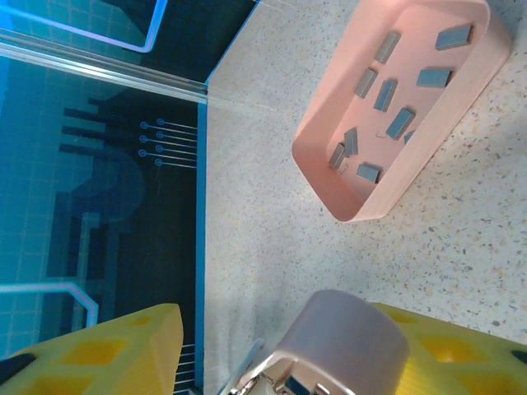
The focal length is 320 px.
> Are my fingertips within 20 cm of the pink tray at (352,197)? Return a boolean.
False
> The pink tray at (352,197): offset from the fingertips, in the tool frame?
You'd move 8.3 cm right, 6.6 cm down and 21.8 cm forward.
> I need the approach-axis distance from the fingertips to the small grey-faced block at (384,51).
Around 26.4 cm forward.
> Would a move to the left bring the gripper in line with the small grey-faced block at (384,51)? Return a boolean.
False
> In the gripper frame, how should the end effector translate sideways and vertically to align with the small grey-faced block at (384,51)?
Shift 11.0 cm right and 6.5 cm up.
